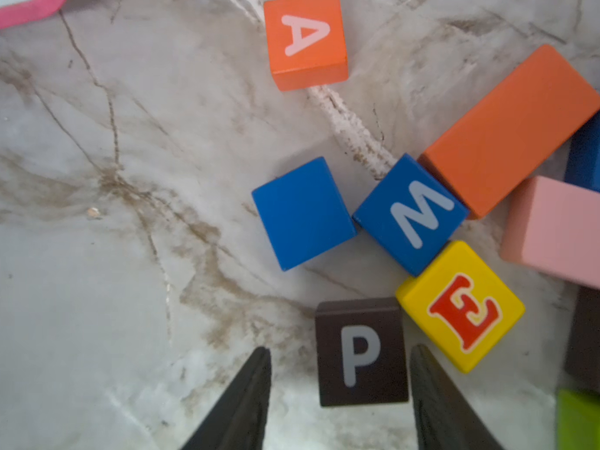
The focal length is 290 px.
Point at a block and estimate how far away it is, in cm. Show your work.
Position in the image: (305, 38)
Edge pixels: (267, 45), (343, 35)
Size in the image = sqrt((343 - 267)^2 + (45 - 35)^2) = 77 px
Physical size ≈ 2.9 cm
Distance from the camera = focal length * physical size / size in the image = 290 * 2.9 / 77 = 10.9 cm
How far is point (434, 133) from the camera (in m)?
0.119
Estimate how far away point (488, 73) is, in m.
0.121
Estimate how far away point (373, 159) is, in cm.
11.9
